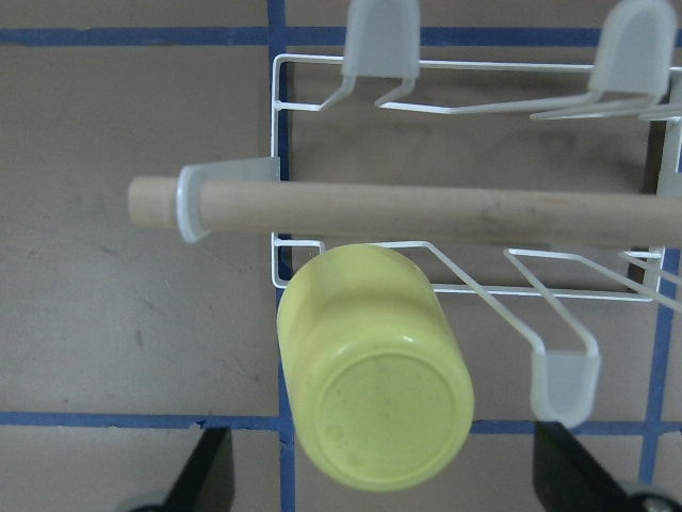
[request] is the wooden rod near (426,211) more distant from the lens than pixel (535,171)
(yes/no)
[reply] No
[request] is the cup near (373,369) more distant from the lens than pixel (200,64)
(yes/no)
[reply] No
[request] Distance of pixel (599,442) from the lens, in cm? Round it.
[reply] The camera is 32 centimeters from pixel (599,442).
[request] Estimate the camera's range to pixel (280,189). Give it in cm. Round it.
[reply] That's 12 centimeters.
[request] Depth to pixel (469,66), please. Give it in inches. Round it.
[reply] 11 inches from the camera.
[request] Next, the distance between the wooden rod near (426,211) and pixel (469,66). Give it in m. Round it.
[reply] Looks like 0.19 meters.
